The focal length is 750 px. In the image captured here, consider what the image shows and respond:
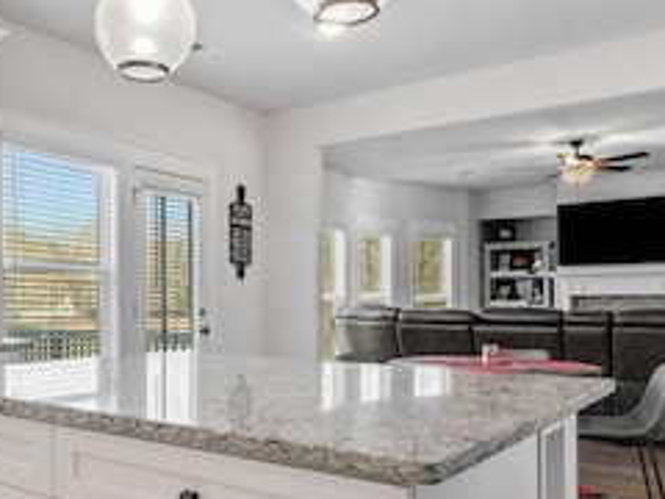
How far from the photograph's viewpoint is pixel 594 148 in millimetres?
7979

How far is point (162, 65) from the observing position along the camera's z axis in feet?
6.90

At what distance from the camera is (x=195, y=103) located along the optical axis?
542 centimetres

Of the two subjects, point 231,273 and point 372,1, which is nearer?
point 372,1

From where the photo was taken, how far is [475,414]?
1359mm

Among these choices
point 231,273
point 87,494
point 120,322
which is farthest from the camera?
point 231,273

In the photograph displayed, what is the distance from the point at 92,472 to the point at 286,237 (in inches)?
188

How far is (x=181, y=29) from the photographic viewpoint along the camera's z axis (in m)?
2.08

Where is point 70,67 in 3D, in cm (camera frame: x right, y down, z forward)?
(-160, -109, 436)

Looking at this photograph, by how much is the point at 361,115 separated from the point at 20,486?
4.72 metres

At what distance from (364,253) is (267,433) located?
806 cm

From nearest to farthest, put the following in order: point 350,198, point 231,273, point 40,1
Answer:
point 40,1, point 231,273, point 350,198

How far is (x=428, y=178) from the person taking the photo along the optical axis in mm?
9728

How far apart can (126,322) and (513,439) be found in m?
3.76

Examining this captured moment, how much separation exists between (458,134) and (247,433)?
538 cm

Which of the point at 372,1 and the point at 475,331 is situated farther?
the point at 475,331

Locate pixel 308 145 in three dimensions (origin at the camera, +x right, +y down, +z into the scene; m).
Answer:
(-0.25, -0.81, 6.09)

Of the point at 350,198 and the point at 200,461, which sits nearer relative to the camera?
the point at 200,461

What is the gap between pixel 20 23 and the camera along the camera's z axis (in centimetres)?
404

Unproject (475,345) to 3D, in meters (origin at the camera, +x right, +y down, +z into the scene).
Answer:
(1.04, 0.76, 6.03)

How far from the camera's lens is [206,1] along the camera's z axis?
397 cm

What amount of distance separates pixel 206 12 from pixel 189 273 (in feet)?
6.30

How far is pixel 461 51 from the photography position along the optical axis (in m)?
4.97
